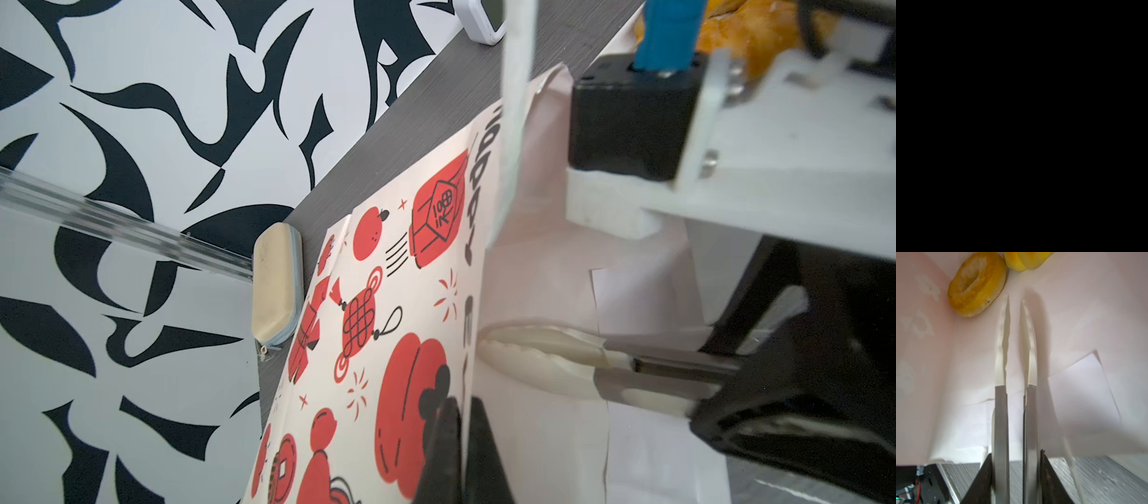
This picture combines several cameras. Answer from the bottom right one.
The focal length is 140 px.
Of the point at (1000, 464) and the point at (897, 488), the one in front from the camera's view is the point at (1000, 464).
From where the picture was taken, the point at (1084, 484) is about 14.0 centimetres away.
The camera sees the point at (1015, 275) at a depth of 17.8 centimetres.
